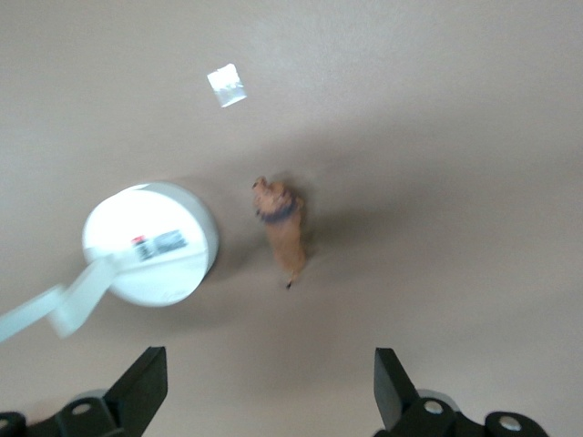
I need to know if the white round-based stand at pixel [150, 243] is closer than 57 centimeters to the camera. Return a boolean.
true
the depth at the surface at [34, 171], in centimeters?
approximately 35.2 centimeters
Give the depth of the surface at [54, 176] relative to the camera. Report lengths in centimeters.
approximately 35.2 centimeters
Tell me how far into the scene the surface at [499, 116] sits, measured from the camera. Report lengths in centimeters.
approximately 30.7 centimeters
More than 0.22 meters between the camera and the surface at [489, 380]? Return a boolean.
true
